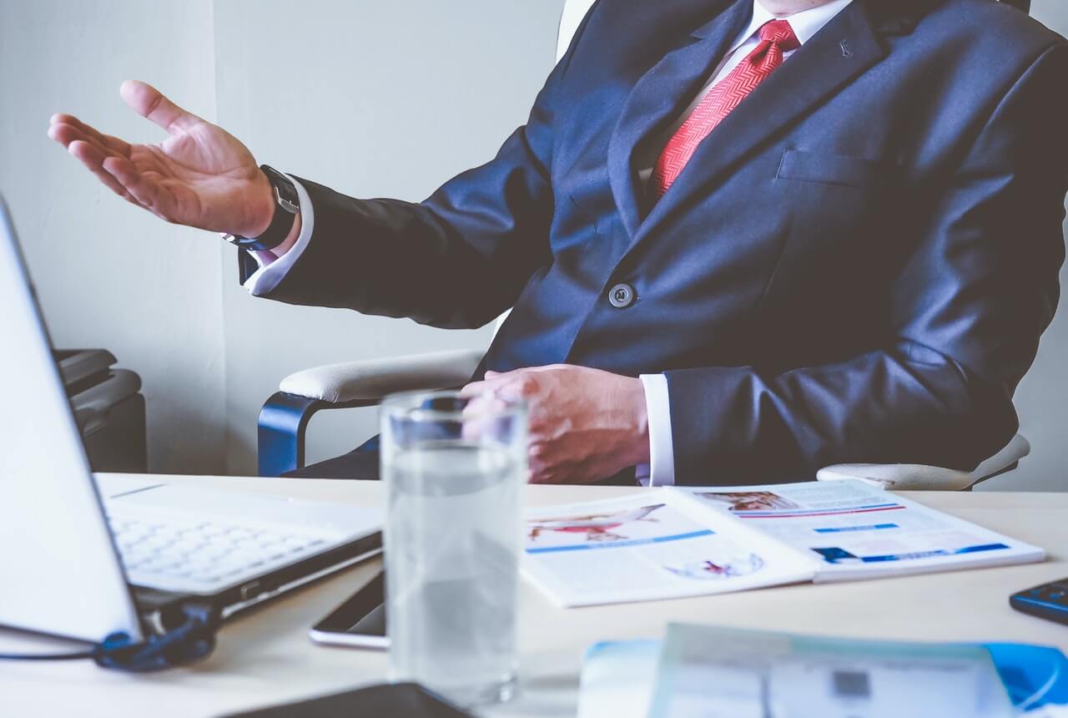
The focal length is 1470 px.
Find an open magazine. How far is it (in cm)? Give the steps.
Location: (747, 539)
Edges: (529, 548), (1037, 548)
Size in the image = 1037 - 529 = 508 px
True size ~ 33.9 cm
Distance = focal length * true size / size in the image = 1470 * 33.9 / 508 = 98.1 cm
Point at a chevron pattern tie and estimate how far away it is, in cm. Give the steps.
Location: (724, 99)
Edges: (654, 185), (788, 22)
Size in the image = sqrt((788 - 654)**2 + (185 - 22)**2) = 211 px
True size ~ 21.7 cm
Distance = focal length * true size / size in the image = 1470 * 21.7 / 211 = 151.2 cm
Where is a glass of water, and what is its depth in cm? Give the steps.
Location: (454, 541)
Edges: (450, 391), (458, 703)
Size in the image = sqrt((458 - 450)**2 + (703 - 391)**2) = 312 px
True size ~ 16.1 cm
Distance = focal length * true size / size in the image = 1470 * 16.1 / 312 = 75.9 cm
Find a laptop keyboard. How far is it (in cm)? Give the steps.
Location: (204, 550)
Edges: (118, 550), (319, 550)
Size in the image = 319 - 118 = 201 px
True size ~ 12.3 cm
Distance = focal length * true size / size in the image = 1470 * 12.3 / 201 = 90.0 cm
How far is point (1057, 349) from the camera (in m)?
2.012
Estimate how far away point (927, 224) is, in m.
1.430
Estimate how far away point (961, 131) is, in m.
1.399
